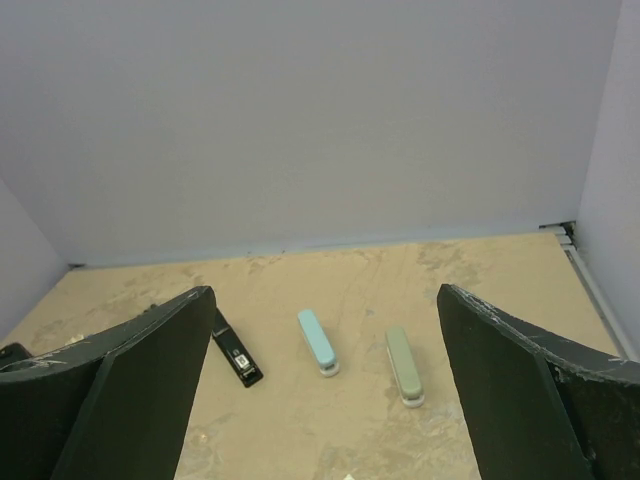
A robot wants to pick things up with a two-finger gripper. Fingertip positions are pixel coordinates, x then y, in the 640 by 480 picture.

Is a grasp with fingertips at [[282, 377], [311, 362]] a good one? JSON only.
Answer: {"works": false, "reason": "misses"}

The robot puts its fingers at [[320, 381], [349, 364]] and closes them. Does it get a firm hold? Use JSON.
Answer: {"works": false, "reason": "off_balance"}

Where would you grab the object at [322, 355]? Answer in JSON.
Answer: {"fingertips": [[303, 353], [333, 339]]}

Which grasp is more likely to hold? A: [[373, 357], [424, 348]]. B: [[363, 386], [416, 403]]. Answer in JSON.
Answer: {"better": "A", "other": "finger_hits_object"}

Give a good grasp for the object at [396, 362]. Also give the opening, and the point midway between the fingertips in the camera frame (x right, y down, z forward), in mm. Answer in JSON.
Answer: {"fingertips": [[385, 374], [421, 365]], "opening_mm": 50, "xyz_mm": [105, 171, 543]}

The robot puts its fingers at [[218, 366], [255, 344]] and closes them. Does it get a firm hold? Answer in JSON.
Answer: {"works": true}

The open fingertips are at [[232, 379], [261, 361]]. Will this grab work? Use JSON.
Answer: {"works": true}

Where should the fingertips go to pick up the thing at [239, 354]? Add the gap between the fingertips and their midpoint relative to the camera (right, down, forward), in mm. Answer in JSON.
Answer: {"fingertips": [[221, 362], [249, 343]], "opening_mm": 52, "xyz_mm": [-147, 170, 626]}

